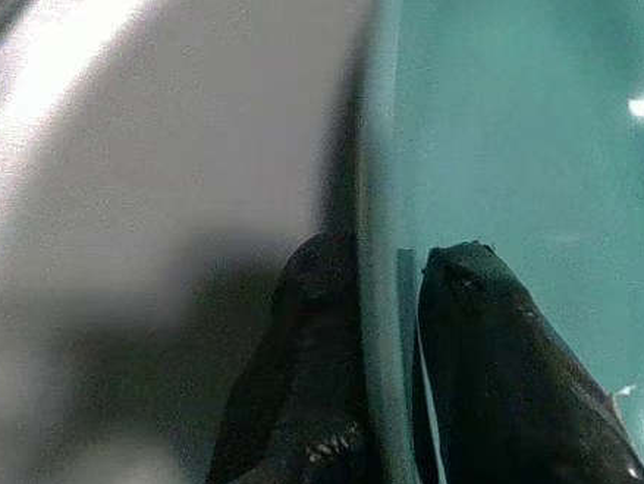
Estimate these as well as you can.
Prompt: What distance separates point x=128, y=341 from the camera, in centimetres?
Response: It's roughly 9.5 centimetres from the lens.

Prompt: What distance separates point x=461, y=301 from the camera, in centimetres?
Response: It's roughly 7.4 centimetres from the lens.

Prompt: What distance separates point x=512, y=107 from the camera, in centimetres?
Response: It's roughly 13.6 centimetres from the lens.

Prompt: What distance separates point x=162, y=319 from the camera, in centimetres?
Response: It's roughly 9.9 centimetres from the lens.

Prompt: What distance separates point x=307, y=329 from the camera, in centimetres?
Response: It's roughly 6.8 centimetres from the lens.

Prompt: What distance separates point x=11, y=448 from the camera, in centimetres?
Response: It's roughly 8.5 centimetres from the lens.

